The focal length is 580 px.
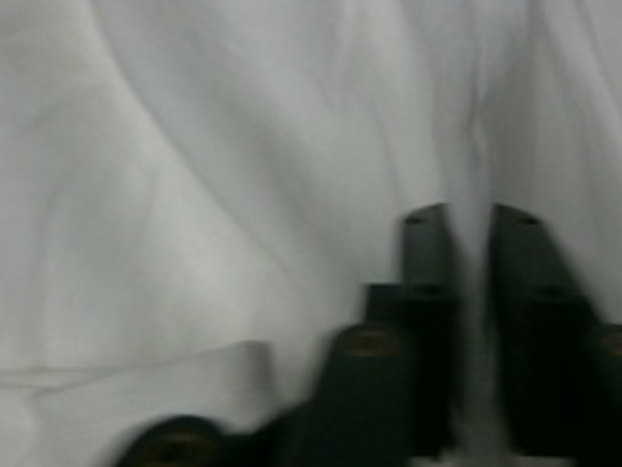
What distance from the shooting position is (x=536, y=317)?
2.87 inches

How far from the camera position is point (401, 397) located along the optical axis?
0.205ft

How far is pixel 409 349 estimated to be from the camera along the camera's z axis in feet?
0.230

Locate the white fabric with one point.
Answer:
(117, 109)

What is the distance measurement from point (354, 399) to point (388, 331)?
0.014 metres

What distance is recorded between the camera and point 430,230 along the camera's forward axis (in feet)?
0.311

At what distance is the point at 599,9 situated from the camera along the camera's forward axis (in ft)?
0.451

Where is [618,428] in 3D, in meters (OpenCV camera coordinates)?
(0.033, 0.021, 0.057)

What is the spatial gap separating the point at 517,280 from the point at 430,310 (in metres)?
0.013

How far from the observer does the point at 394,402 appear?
6.2 centimetres

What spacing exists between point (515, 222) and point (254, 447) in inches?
2.22

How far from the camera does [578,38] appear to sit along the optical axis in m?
0.137

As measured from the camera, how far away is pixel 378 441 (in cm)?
5.6

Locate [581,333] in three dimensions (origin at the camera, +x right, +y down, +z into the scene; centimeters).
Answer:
(3.5, 1.3, 7.0)
